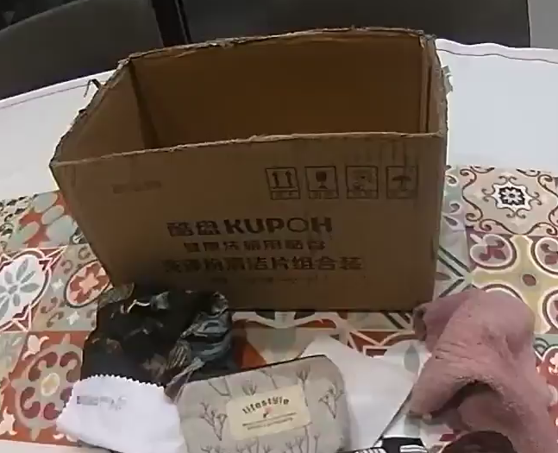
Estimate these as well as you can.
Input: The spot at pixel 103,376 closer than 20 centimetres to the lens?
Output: no
